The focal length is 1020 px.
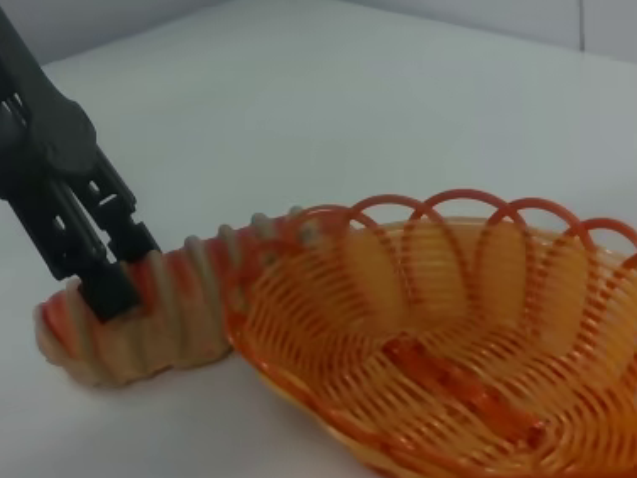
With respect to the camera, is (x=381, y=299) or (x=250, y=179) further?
(x=250, y=179)

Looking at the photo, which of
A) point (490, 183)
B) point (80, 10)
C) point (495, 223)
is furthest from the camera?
point (80, 10)

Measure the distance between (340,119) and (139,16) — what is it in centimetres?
36.5

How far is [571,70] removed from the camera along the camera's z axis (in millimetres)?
682

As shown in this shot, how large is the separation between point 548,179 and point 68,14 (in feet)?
1.809

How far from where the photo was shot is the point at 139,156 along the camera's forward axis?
2.263 feet

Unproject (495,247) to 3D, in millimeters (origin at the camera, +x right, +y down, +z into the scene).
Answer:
(71, 3, 415)

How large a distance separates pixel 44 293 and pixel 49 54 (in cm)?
46.1

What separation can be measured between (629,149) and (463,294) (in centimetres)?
18.8

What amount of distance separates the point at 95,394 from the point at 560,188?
0.844ft

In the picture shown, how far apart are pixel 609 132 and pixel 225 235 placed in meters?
0.249

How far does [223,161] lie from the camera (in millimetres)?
652

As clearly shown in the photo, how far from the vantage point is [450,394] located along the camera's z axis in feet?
1.240

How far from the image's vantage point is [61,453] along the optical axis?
406 mm

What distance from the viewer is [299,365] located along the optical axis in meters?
0.404

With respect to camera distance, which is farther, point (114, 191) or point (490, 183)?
point (490, 183)

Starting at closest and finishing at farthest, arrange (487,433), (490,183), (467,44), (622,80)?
(487,433) → (490,183) → (622,80) → (467,44)

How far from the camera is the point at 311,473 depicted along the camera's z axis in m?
0.369

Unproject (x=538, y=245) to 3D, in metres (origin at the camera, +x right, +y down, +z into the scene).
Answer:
(0.085, 0.003, 0.405)

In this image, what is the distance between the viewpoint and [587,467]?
33.4 cm

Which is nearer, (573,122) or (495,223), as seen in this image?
(495,223)

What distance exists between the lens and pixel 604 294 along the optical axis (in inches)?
15.01

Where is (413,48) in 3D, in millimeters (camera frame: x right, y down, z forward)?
(71, -145, 784)
